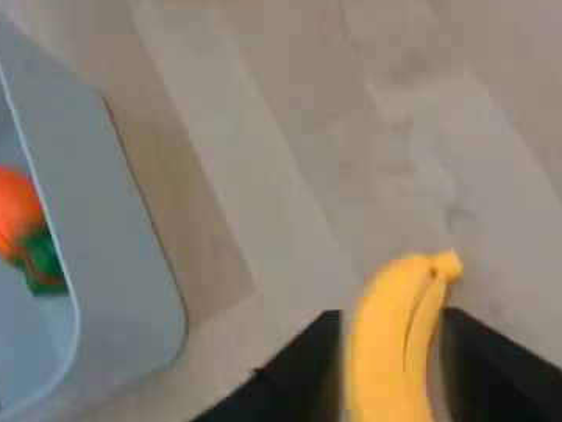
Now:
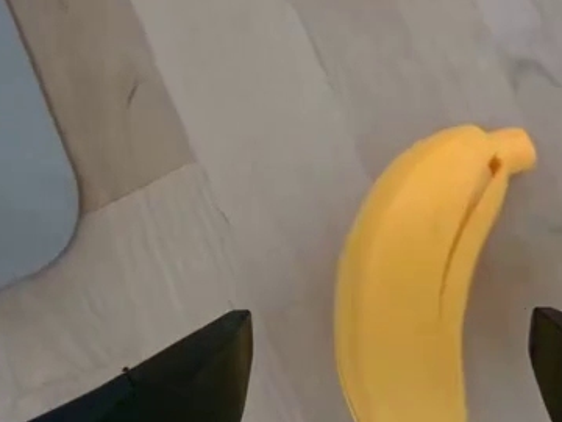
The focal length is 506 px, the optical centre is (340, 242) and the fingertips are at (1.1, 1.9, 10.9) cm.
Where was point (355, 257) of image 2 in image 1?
[352, 337]
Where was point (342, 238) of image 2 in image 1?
[350, 329]
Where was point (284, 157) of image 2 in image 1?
[311, 281]
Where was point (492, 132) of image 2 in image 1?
[432, 253]
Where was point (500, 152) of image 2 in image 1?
[435, 266]
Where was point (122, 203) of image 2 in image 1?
[212, 321]
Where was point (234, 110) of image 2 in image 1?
[279, 256]
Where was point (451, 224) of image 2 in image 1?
[407, 308]
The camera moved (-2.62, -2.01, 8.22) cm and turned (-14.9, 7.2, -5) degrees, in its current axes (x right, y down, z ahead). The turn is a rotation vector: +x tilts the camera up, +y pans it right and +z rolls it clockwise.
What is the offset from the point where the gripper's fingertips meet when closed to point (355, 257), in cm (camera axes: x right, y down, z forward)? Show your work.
In image 1: (352, 337)
Lens distortion: small
Without the rotation = (352, 337) rotated by (14.9, -7.2, 5) degrees = (286, 202)
Shift in x = 286 - 355 = -69 px
Pixels from centre = 286 - 340 = -54 px
Depth = (focal length * move right - pixels from centre * move ahead) / shift = (506 * (-2.62) - (-54) * 8.22) / (-69) = (-1325.72 - (-443.88)) / (-69) = -881.84 / (-69) = 12.8 cm
Right of the camera = (x - centre x) * depth / focal length = (355 - 340) * 12.8 / 506 = 0.4 cm
Down from the camera = (y - centre y) * depth / focal length = (257 - 242) * 12.8 / 506 = 0.4 cm
From the fingertips = (right, down, depth) - fingertips = (0.4, 0.4, 12.8) - (1.1, 1.9, 10.9) = (-0.7, -1.5, 1.9) cm
If I closed now, would that point be between the fingertips? no
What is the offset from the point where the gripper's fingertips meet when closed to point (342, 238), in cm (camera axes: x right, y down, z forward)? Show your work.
In image 1: (350, 329)
Lens distortion: small
Without the rotation = (350, 329) rotated by (14.9, -7.2, 5) degrees = (284, 194)
Shift in x = 284 - 342 = -58 px
Pixels from centre = 284 - 340 = -56 px
Depth = (focal length * move right - pixels from centre * move ahead) / shift = (506 * (-2.62) - (-56) * 8.22) / (-58) = (-1325.72 - (-460.32)) / (-58) = -865.4 / (-58) = 14.9 cm
Right of the camera = (x - centre x) * depth / focal length = (342 - 340) * 14.9 / 506 = 0.1 cm
Down from the camera = (y - centre y) * depth / focal length = (238 - 242) * 14.9 / 506 = -0.1 cm
From the fingertips = (right, down, depth) - fingertips = (0.1, -0.1, 14.9) - (1.1, 1.9, 10.9) = (-1.0, -2.0, 4.0) cm
If I closed now, would that point be between the fingertips? no
